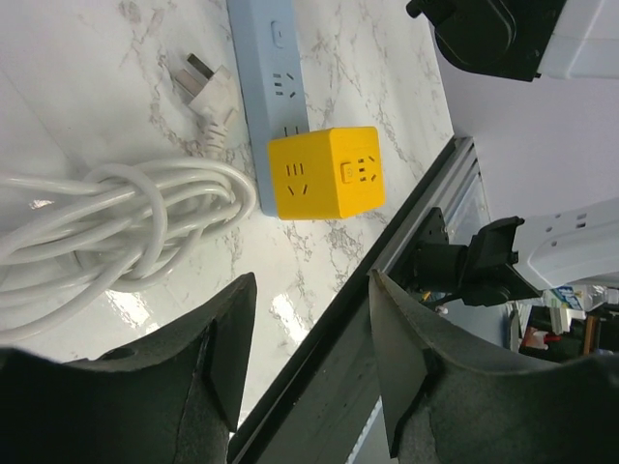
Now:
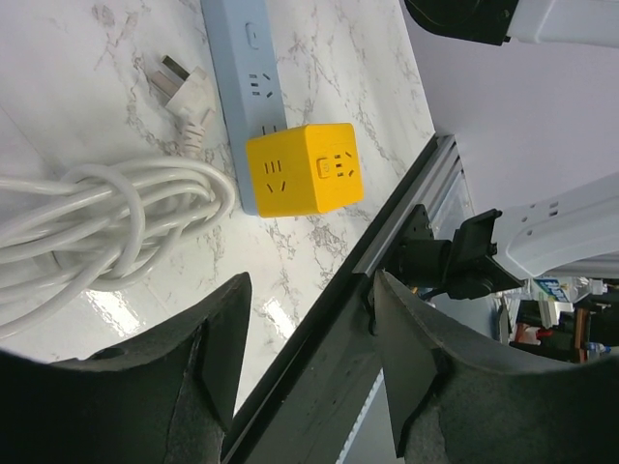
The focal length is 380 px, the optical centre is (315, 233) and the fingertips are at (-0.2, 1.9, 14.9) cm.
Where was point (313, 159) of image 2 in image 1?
[337, 163]
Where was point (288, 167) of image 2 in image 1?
[311, 170]
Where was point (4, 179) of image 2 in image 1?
[30, 179]
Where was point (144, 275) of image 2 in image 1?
[164, 276]
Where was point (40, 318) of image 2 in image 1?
[61, 318]
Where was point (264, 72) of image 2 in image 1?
[288, 71]
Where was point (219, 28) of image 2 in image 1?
[244, 26]
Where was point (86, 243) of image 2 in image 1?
[108, 243]
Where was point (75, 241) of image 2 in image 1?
[98, 241]
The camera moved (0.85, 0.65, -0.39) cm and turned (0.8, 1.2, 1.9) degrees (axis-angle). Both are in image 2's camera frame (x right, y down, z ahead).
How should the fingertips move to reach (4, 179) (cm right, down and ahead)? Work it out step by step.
Same point in image 1: (30, 179)
Lens distortion: small
Corrected for the turn = (30, 179) rotated by (-0.8, -1.2, -1.9) degrees = (16, 193)
Parallax in y = 193 - 179 = 14 px
Pixels from centre = 193 - 233 = -40 px
Depth = (focal length × move down - pixels from centre × move ahead) / parallax = (380 × 0.65 - (-40) × (-0.39)) / 14 = (247 - 15.6) / 14 = 231.4 / 14 = 16.5 cm
Right of the camera ≈ -13.7 cm
Down from the camera ≈ -2.4 cm
Offset = (right, down, depth) - fingertips = (-13.7, -2.4, 16.5) - (-0.2, 1.9, 14.9) = (-13.5, -4.3, 1.6) cm
If I closed now, would that point be between the fingertips? no
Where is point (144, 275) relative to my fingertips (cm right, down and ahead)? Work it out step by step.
Same point in image 1: (164, 276)
Lens distortion: small
Corrected for the turn = (164, 276) rotated by (-0.8, -1.2, -1.9) degrees = (156, 287)
Parallax in x = 156 - 144 = 12 px
Pixels from centre = 156 - 315 = -159 px
Depth = (focal length × move right - pixels from centre × move ahead) / parallax = (380 × 0.85 - (-159) × (-0.39)) / 12 = (323 - 62.01) / 12 = 260.99 / 12 = 21.7 cm
Right of the camera = (x - centre x) × depth / focal length = (144 - 315) × 21.7 / 380 = -9.8 cm
Down from the camera = (y - centre y) × depth / focal length = (275 - 233) × 21.7 / 380 = 2.4 cm
Offset = (right, down, depth) - fingertips = (-9.8, 2.4, 21.7) - (-0.2, 1.9, 14.9) = (-9.6, 0.5, 6.8) cm
If I closed now, would that point be between the fingertips? no
